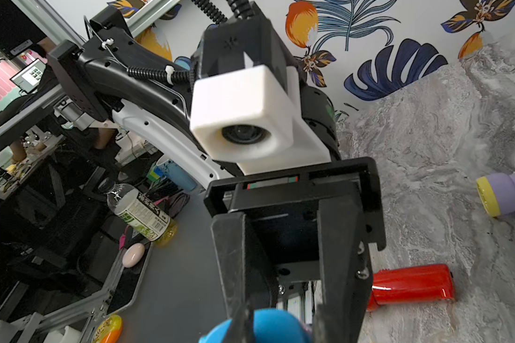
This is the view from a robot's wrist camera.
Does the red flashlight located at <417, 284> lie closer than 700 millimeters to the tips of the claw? yes
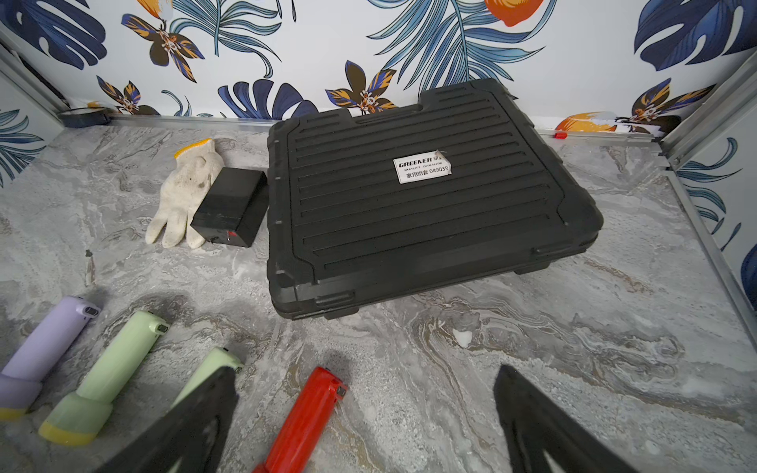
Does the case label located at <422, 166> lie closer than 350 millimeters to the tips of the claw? yes
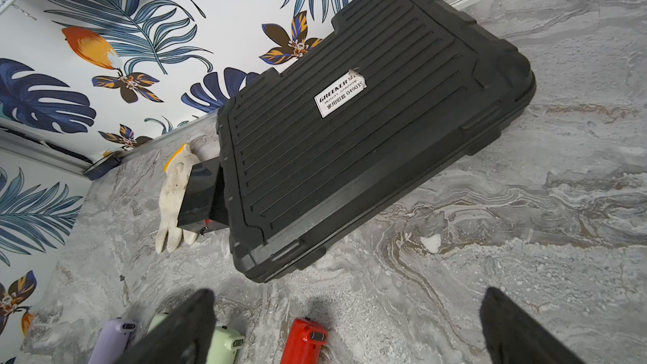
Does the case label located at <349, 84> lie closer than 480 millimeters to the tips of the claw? yes
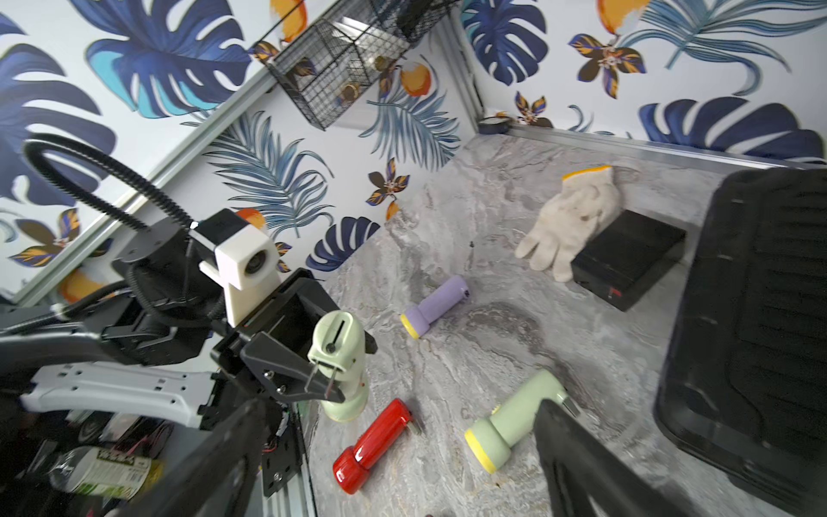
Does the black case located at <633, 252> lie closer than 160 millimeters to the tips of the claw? no
